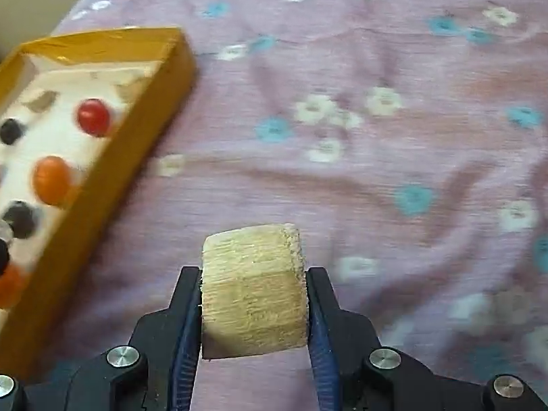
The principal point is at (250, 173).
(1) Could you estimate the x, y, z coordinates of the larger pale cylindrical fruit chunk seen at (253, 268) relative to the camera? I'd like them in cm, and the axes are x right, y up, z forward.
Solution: (0.1, -2.4, 10.1)
